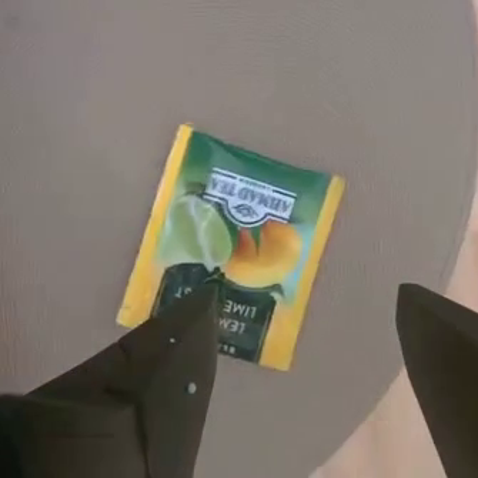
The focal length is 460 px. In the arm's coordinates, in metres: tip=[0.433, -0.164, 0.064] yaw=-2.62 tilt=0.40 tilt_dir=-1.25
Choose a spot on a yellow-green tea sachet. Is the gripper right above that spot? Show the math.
Yellow-green tea sachet: pixel (243, 211)
Where the gripper would land: (283, 277)
Error right in the image ≈ -0.015 m
Error up in the image ≈ 0.025 m
Image right, in the arm's axes = (cos(yaw), sin(yaw)) = (cos(-2.62), sin(-2.62)) = (-0.867, -0.498)
Image up, in the arm's axes = (-sin(yaw), cos(yaw)) = (0.498, -0.867)
Move = error right · image right + error up · image up = -0.015 · (-0.867, -0.498) + 0.025 · (0.498, -0.867) = (0.025, -0.014) m
Target = tip + move = (0.433, -0.164) + (0.025, -0.014) = (0.458, -0.178) m
Length of the move = √(0.025² + (-0.014)²) = 0.029 m
Lined up (within 0.02 m)? 0.029 ≥ 0.02, so no
